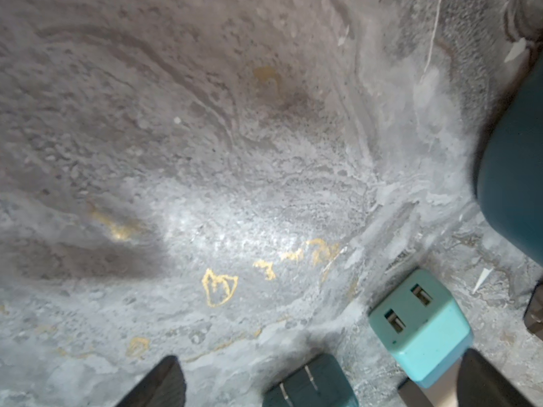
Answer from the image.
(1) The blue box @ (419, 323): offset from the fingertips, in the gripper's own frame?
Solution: 4.6 cm right / 3.9 cm down / 4.7 cm forward
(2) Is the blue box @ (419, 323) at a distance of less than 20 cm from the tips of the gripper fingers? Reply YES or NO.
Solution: YES
